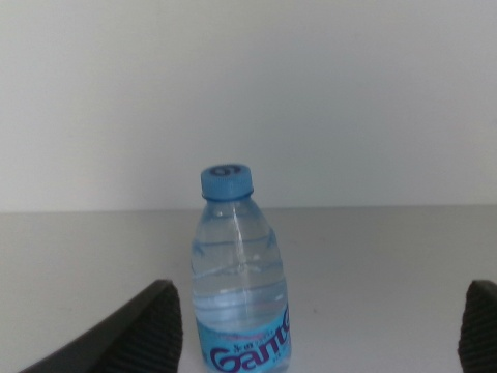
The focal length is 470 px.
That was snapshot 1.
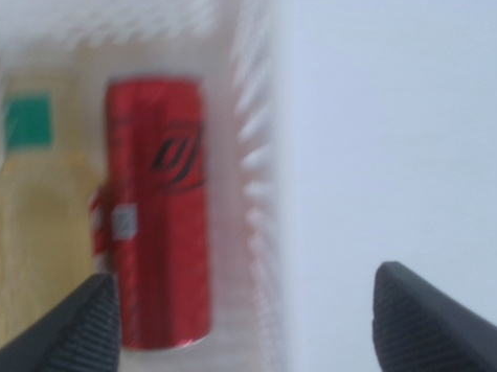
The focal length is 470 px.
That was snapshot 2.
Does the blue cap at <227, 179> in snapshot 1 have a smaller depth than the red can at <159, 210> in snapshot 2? nope
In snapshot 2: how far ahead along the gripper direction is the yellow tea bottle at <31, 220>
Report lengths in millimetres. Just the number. 104
